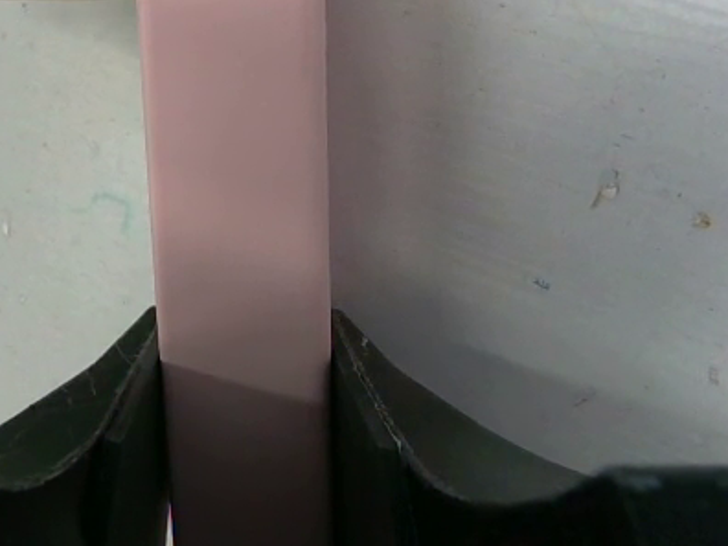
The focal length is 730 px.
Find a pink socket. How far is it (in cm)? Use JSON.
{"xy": [228, 63], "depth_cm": 10.3}
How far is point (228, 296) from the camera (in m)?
0.110
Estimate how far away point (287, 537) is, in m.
0.119
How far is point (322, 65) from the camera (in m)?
0.104
